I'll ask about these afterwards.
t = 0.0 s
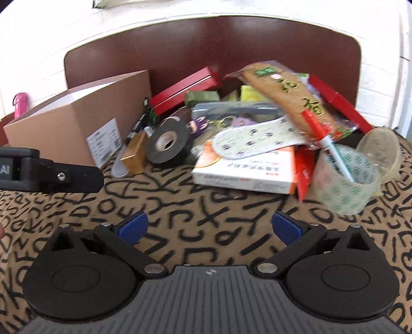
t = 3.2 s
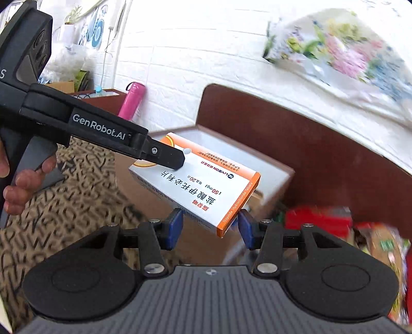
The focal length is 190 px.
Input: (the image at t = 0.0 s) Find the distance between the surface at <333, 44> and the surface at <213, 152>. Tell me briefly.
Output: It comes to 40.3 cm.
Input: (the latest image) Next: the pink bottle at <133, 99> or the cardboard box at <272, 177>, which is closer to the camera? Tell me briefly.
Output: The cardboard box.
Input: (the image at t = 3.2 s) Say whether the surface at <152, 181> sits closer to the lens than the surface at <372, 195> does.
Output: Yes
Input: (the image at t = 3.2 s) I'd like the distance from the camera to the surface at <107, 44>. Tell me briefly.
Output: Its depth is about 84.3 cm.
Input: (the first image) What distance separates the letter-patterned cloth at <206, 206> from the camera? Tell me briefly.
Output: Roughly 21.0 cm.
